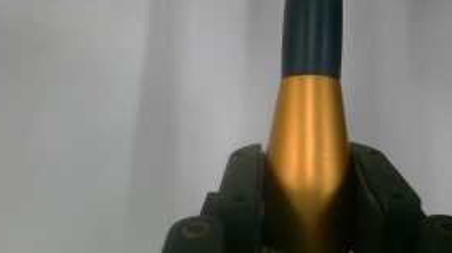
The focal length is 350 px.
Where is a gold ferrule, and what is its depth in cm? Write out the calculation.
Position in the image: (310, 199)
Endpoints: (266, 165), (350, 165)
Span in the image = 350 - 266 = 84 px
Real span ≈ 1.9 cm
Distance from the camera = focal length × real span / span in the image = 350 × 1.9 / 84 = 7.9 cm
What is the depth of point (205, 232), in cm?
6.7
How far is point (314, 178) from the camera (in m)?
0.077
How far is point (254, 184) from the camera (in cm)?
7.8
